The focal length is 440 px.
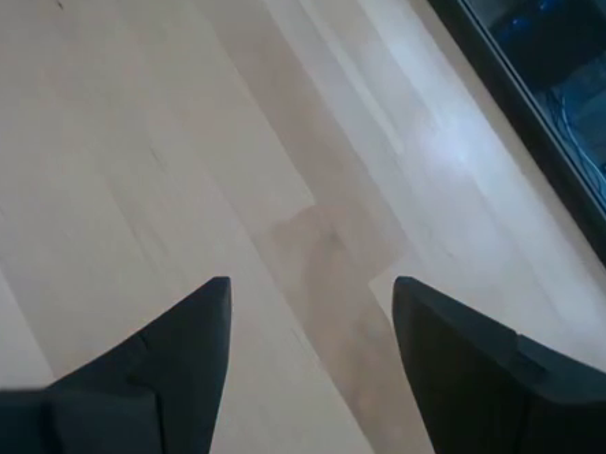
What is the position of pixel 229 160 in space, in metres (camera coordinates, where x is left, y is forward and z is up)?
(0.035, 0.208, 0.031)

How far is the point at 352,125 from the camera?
10.57 inches

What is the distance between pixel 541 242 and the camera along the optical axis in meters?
0.33

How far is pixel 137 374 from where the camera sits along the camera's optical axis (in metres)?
0.06

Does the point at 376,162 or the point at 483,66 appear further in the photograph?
the point at 483,66

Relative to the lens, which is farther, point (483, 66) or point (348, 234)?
point (483, 66)

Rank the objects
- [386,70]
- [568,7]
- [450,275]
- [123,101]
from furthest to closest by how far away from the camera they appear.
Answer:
[568,7] → [386,70] → [450,275] → [123,101]

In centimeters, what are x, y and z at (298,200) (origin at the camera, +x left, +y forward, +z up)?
(0.2, 22.1, 1.3)

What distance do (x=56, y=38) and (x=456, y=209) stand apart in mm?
240

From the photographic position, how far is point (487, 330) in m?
0.08

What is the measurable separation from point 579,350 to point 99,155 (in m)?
0.31

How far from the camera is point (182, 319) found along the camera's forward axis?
7.8 cm

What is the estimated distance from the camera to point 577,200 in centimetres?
37.7

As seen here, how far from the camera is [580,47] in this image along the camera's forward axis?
2.27m

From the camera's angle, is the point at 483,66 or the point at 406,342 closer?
the point at 406,342

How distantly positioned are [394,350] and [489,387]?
0.489 ft

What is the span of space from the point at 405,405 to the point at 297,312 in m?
0.07

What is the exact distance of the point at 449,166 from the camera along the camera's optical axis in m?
0.31

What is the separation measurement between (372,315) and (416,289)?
0.405ft

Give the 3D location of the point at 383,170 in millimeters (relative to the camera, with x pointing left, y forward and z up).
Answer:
(-48, 267, 34)

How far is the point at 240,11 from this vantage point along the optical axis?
0.26 m

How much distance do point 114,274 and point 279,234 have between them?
76 mm

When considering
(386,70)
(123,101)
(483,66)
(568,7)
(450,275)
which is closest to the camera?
(123,101)
